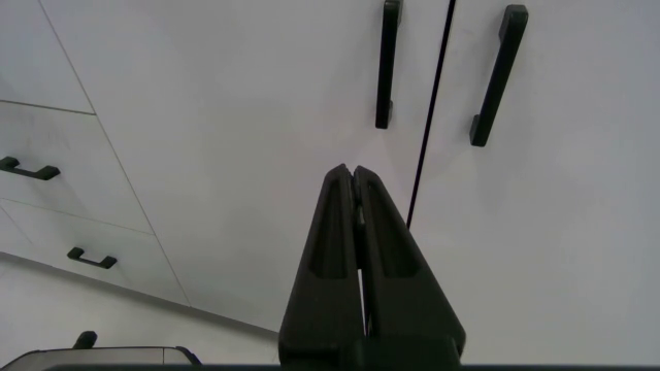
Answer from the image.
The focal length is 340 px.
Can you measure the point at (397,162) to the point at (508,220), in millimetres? 113 mm
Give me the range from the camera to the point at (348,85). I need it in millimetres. 272 mm
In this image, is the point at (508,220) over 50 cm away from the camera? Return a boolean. false
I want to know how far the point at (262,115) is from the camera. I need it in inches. 12.9 in
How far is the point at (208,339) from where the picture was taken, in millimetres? 726 mm
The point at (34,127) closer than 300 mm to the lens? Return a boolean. false
